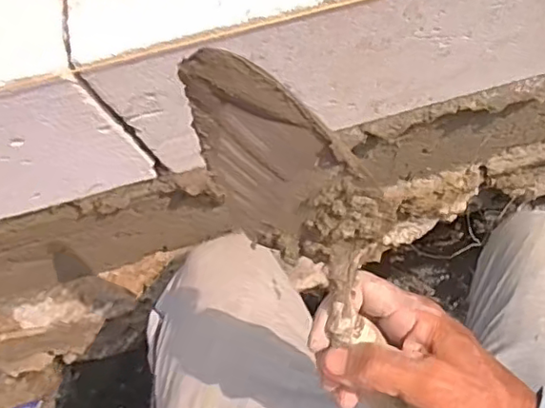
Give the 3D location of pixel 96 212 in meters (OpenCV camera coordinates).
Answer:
(-0.163, 0.007, 0.605)

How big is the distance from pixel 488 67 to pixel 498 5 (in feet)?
0.297

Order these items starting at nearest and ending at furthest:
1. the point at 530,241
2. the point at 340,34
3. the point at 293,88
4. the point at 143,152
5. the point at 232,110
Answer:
1. the point at 232,110
2. the point at 340,34
3. the point at 293,88
4. the point at 143,152
5. the point at 530,241

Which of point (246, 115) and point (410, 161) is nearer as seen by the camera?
point (246, 115)

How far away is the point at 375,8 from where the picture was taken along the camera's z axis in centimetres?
39.0

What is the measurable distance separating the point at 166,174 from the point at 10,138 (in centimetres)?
14.7

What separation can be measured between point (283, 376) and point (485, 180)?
1.260 ft

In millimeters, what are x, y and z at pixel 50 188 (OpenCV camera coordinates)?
(-187, -15, 553)

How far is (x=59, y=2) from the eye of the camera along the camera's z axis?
1.340 feet

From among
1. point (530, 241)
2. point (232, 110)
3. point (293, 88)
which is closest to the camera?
point (232, 110)

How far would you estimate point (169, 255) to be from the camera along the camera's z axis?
0.778 meters

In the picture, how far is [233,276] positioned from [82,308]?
269 millimetres

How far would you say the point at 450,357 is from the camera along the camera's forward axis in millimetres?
325

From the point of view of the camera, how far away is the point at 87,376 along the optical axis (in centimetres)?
122.4

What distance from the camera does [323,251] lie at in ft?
1.124

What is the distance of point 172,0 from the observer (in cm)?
39.1

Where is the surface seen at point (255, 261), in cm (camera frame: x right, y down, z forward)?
(-1.5, 6.1, 66.0)

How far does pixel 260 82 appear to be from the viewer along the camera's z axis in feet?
0.829

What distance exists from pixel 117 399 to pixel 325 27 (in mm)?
989

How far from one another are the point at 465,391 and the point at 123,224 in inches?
17.13

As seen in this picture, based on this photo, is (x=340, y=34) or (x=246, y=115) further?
(x=340, y=34)

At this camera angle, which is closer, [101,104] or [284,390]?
[101,104]

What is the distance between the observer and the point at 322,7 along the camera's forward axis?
38.0 centimetres
